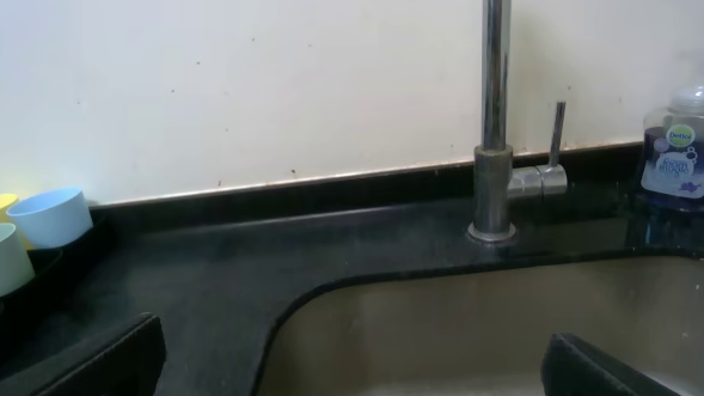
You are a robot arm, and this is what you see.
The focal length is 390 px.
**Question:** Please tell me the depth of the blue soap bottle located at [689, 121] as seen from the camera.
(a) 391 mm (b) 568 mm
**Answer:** a

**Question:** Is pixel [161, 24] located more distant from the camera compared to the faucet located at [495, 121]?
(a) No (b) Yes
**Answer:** b

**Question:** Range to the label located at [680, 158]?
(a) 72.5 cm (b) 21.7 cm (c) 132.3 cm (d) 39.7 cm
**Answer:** d

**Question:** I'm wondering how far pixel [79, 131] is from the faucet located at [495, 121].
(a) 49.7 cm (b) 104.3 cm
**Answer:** a

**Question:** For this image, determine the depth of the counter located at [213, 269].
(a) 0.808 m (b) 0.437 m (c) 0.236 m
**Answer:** b

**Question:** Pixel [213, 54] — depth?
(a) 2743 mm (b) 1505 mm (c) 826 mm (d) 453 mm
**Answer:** d

